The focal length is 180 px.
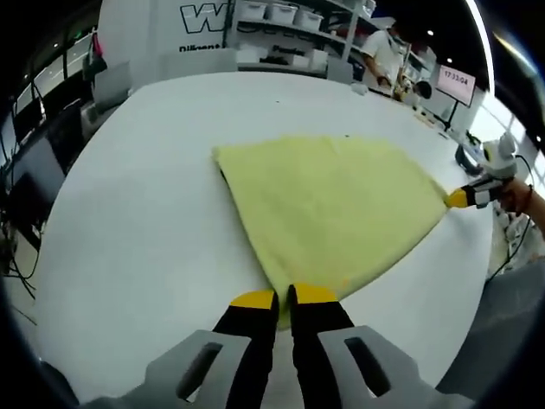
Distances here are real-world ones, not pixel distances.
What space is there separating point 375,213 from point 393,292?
0.298 feet

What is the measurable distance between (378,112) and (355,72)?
9.960 ft

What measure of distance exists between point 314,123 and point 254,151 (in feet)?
0.620

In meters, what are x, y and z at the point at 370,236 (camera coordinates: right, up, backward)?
(0.097, -0.032, -0.161)

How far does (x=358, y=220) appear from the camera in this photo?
0.172m

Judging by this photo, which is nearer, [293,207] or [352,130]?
[293,207]

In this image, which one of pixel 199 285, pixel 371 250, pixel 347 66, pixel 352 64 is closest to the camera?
pixel 199 285

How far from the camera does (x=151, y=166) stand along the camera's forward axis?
0.205m

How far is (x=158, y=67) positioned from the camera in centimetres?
63.8

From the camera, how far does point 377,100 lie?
0.836 meters

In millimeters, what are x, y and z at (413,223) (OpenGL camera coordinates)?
(181, -24, -183)

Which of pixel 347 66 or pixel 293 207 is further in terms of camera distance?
pixel 347 66

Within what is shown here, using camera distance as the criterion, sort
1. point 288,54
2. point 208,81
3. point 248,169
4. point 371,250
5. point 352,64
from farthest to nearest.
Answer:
point 352,64 > point 288,54 > point 208,81 > point 248,169 > point 371,250

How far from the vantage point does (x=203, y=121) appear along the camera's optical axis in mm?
301

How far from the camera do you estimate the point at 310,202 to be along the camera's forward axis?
0.589 ft

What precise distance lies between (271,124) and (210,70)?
82.5cm

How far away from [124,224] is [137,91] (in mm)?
793

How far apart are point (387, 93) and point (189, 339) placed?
5.990 feet

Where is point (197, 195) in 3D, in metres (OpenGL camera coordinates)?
(-0.078, 0.009, -0.182)

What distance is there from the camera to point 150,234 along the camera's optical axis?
0.143m

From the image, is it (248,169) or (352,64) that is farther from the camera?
(352,64)

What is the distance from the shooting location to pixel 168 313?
4.05 inches

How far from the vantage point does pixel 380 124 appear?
0.461 meters
